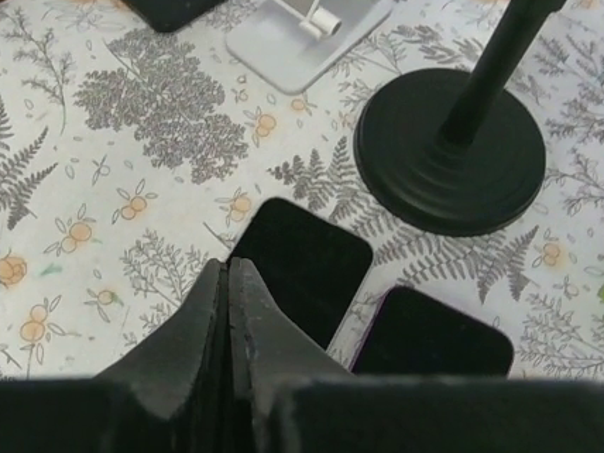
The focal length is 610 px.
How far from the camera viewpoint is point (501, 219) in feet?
1.170

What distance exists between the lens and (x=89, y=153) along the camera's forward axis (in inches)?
14.22

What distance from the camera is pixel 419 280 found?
0.350 m

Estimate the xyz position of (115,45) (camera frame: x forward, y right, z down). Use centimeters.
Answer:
(39.7, -12.7, -12.2)

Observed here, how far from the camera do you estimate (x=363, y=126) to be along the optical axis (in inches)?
14.74

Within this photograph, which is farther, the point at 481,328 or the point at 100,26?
the point at 100,26

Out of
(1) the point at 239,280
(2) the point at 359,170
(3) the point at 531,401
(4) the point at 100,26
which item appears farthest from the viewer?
(4) the point at 100,26

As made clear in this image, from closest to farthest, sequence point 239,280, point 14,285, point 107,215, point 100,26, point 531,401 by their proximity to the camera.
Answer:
point 531,401 → point 239,280 → point 14,285 → point 107,215 → point 100,26

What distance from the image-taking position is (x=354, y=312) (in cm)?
33.7

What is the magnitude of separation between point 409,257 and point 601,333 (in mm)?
107

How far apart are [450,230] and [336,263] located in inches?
2.78

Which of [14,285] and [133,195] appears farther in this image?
[133,195]

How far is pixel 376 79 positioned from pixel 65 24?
0.708ft

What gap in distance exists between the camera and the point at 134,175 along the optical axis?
1.173 ft

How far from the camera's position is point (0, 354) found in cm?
30.7

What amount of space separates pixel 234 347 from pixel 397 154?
0.946 ft

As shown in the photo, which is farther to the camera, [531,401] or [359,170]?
[359,170]

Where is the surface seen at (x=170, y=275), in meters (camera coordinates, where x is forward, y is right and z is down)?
(0.335, -0.074, 0.027)

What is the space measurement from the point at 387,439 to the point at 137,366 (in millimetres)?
56

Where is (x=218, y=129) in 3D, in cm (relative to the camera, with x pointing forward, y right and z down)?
(37.7, -5.3, -6.1)

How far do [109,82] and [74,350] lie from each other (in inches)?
6.89

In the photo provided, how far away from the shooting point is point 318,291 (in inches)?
12.98

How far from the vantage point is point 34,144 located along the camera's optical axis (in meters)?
0.360
